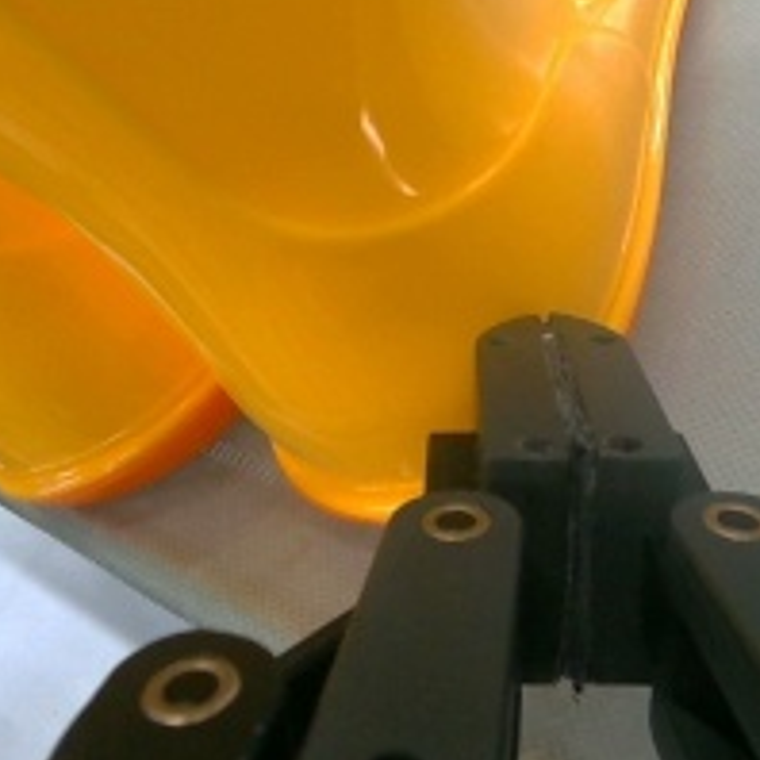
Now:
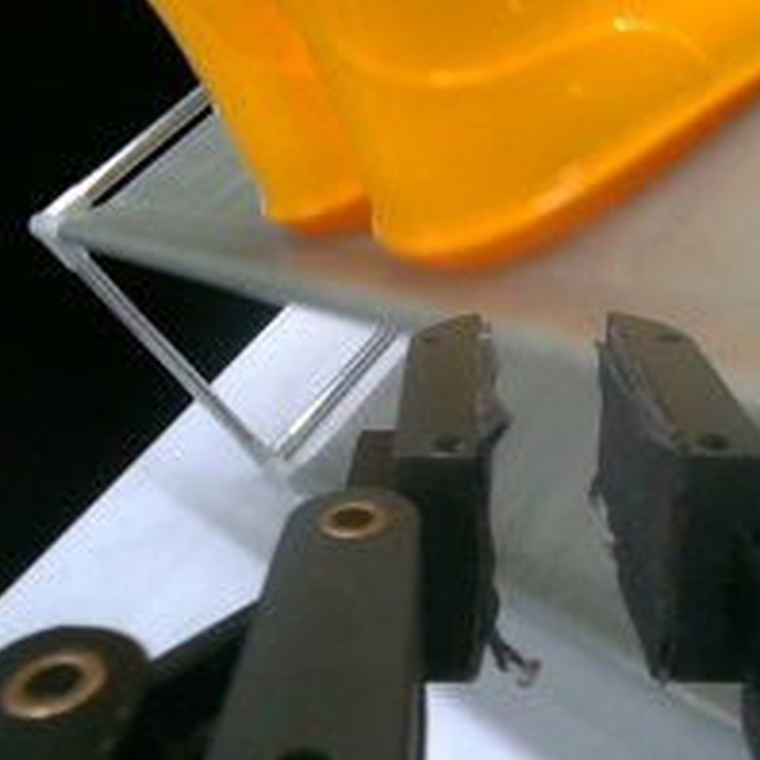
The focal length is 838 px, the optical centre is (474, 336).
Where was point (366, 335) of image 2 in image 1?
hidden
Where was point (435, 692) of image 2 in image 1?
hidden
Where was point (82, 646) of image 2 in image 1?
on the gripper
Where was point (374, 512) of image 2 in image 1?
on the gripper
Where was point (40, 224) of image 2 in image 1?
out of view
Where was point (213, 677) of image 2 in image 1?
on the gripper
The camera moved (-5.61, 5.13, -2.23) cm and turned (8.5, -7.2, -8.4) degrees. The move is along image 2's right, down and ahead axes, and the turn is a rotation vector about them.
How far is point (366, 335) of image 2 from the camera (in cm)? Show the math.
Same point in image 1: hidden, so can't triangulate
Estimated depth: about 54.4 cm
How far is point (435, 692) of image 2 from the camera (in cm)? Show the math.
Same point in image 1: hidden, so can't triangulate
Estimated depth: about 34.1 cm
